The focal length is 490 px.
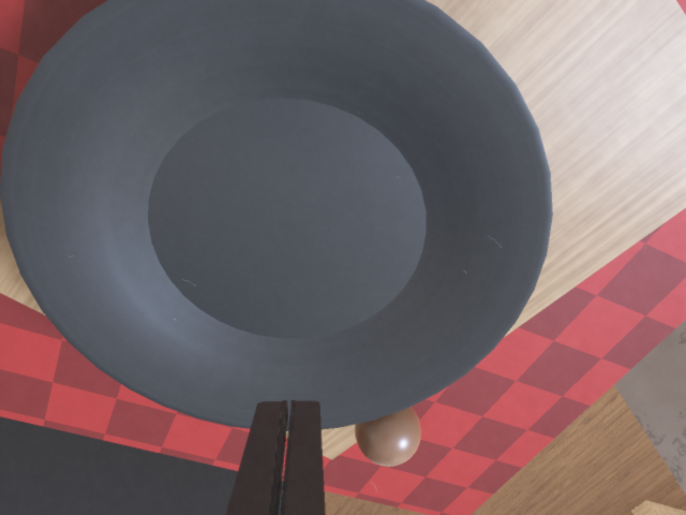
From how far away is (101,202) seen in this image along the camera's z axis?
0.180m

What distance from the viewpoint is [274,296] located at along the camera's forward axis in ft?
0.708

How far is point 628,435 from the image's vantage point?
147.4 centimetres

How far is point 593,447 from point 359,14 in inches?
66.76

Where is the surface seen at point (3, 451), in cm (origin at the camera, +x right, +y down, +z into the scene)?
(-39.1, 22.3, 56.1)

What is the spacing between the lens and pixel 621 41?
0.166m

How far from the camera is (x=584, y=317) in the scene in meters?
0.237

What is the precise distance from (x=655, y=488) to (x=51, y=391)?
197.5cm

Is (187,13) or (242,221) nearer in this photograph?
(187,13)

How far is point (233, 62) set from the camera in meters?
0.156

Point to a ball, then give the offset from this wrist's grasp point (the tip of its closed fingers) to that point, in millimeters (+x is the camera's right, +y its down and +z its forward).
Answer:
(389,438), offset (34, 55, 130)

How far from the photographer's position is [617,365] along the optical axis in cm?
25.7

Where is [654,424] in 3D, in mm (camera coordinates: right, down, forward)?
(360, 193, 563)

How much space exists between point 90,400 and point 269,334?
0.358 ft

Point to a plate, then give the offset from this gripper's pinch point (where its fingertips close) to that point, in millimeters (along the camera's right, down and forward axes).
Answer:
(277, 202), offset (-15, -53, 87)

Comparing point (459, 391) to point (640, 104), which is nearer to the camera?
point (640, 104)

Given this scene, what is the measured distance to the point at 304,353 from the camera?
0.232m

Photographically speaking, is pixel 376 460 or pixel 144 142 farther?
pixel 376 460

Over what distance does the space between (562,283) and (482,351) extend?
0.050 m
